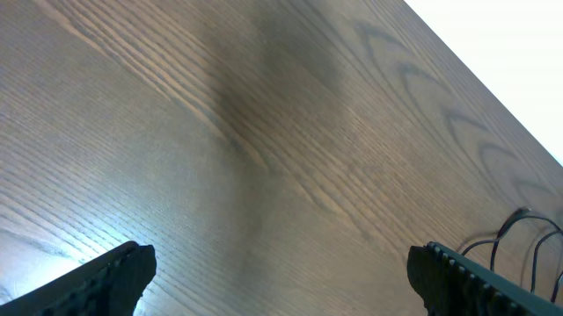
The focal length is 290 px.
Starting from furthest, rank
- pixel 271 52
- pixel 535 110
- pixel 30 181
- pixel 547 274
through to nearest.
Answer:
pixel 547 274, pixel 535 110, pixel 271 52, pixel 30 181

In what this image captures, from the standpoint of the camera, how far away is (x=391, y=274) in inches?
16.15

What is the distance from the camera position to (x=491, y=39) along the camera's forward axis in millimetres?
433

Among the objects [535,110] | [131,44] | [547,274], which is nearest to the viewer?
[131,44]

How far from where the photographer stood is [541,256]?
52.8cm

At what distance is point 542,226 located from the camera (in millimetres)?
535

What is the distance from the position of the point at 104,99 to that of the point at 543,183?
0.739m

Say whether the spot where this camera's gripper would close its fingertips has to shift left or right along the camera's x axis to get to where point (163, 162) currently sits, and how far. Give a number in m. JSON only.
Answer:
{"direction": "left", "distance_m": 0.133}

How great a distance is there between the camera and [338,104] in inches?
15.66

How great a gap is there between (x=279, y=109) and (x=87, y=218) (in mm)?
244

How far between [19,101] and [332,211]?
1.196 ft

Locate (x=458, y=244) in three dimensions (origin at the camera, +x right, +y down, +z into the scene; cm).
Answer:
(28.4, 14.0, 46.0)

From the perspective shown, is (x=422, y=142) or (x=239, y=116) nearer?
(x=239, y=116)

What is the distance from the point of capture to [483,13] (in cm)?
40.6

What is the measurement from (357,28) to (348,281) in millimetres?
360

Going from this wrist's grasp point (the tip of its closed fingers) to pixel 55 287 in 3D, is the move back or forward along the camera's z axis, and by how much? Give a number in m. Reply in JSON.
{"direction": "back", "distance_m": 0.032}

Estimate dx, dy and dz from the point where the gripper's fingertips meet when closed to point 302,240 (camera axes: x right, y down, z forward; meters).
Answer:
(0.025, 0.072, 0.272)

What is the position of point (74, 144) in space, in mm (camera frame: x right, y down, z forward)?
(-214, -14, 289)

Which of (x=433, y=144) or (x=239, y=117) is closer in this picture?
(x=239, y=117)

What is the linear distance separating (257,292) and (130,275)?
28.6 cm

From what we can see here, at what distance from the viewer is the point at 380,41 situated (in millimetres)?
431

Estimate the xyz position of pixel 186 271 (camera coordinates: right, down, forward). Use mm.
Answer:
(-109, 127, 318)

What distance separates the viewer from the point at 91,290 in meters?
0.070

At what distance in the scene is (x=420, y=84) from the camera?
0.452 meters

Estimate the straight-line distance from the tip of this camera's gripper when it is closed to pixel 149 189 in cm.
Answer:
25.9

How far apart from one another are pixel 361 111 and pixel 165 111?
10.25 inches

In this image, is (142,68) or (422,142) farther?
(422,142)
